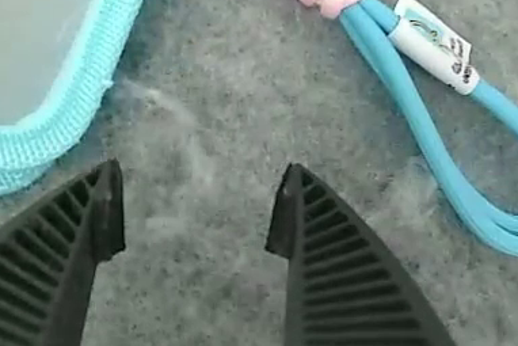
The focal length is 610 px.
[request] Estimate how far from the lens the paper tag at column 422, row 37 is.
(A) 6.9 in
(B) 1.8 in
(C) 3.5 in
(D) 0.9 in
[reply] A
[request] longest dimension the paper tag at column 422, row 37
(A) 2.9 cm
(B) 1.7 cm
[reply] A
